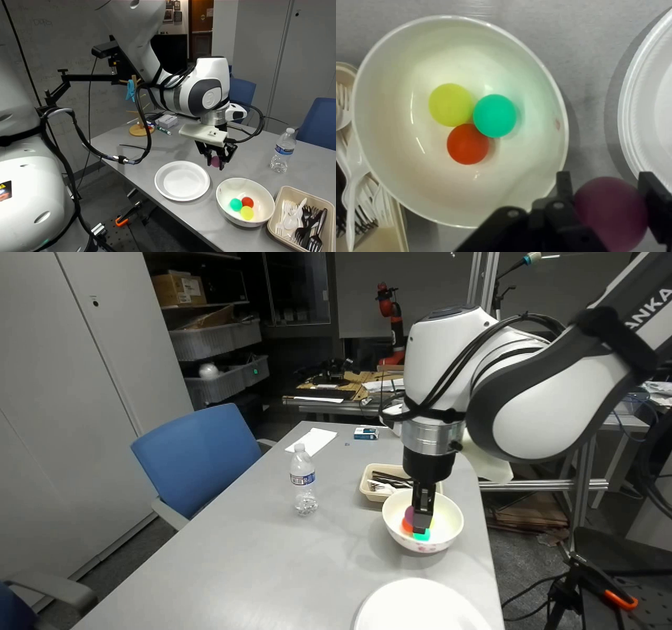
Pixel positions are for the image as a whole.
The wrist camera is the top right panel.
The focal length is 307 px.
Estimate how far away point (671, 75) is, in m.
0.284
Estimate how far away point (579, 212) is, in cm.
15.2
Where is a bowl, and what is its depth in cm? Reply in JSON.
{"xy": [411, 171], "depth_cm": 28.8}
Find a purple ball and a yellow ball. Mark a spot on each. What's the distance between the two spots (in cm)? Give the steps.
Purple ball: at (610, 218), depth ~ 14.7 cm
Yellow ball: at (449, 105), depth ~ 27.7 cm
Gap in the image plane ~ 13.9 cm
Depth gap = 27.7 - 14.7 = 13.0 cm
Distance = sqrt(gap in the image plane**2 + depth gap**2) = sqrt(13.9**2 + 13.0**2) = 19.0 cm
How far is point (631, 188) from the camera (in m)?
0.161
